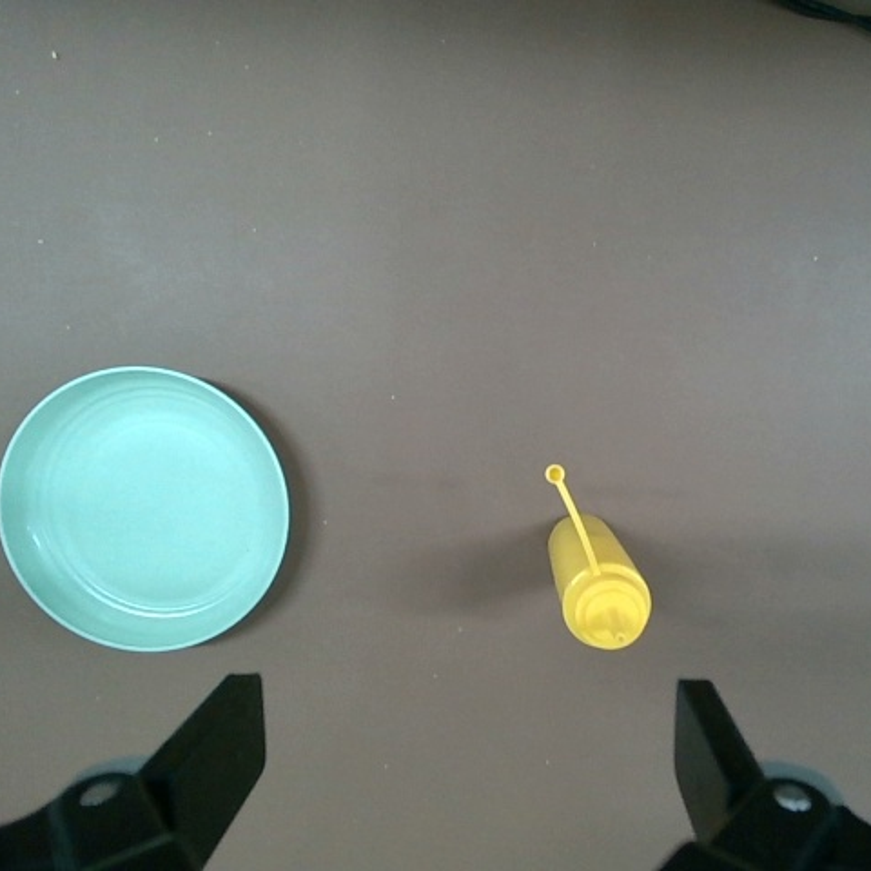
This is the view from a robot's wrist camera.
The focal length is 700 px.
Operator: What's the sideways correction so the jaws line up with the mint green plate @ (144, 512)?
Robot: 0.256 m left.
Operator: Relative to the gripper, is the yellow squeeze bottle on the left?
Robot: No.
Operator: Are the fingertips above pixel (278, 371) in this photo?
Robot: No.
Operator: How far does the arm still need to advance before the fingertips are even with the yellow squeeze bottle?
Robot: Approximately 0.196 m.
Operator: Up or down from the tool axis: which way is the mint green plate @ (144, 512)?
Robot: Down.
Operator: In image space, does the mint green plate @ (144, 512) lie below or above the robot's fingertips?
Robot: Above.
